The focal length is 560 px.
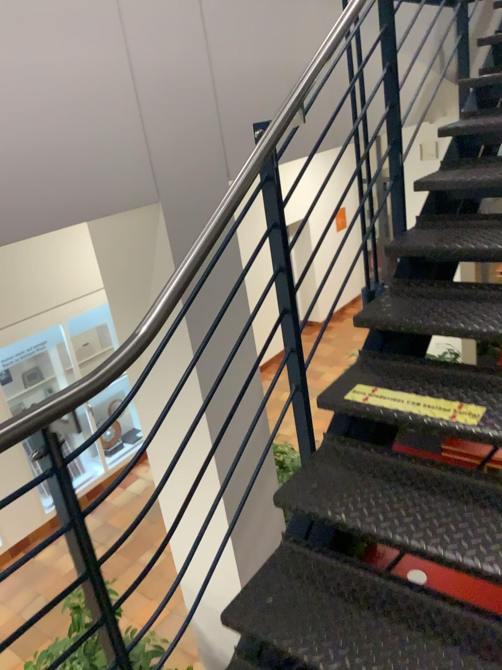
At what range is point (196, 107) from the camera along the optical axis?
264cm

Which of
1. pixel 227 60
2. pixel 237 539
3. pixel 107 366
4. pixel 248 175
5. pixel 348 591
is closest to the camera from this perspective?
pixel 107 366

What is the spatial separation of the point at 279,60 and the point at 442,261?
1.75m

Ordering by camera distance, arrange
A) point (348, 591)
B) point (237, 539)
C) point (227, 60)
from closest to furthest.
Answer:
point (348, 591) < point (227, 60) < point (237, 539)

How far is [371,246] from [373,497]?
1.07 meters

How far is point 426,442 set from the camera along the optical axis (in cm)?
163

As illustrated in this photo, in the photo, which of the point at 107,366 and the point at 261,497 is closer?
the point at 107,366

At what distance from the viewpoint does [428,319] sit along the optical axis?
1823mm

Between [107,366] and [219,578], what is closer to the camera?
[107,366]

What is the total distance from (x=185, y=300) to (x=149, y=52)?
5.14ft

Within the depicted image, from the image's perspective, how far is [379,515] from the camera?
1.50 metres

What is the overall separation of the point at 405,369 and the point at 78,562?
1.18 meters

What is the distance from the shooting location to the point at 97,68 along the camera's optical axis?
2.18 m

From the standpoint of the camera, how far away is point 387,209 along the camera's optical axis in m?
2.20

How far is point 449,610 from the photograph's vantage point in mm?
1392

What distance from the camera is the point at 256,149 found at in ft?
4.62

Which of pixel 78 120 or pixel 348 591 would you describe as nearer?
pixel 348 591

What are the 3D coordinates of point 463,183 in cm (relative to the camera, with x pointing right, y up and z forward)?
(88, 60, 231)

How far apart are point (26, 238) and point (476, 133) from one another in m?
1.91

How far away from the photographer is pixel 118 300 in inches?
113

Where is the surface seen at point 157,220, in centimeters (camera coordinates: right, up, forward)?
(-44, 51, 263)

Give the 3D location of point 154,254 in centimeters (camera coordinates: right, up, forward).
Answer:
(-46, 36, 271)

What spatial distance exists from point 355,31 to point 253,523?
2677 millimetres
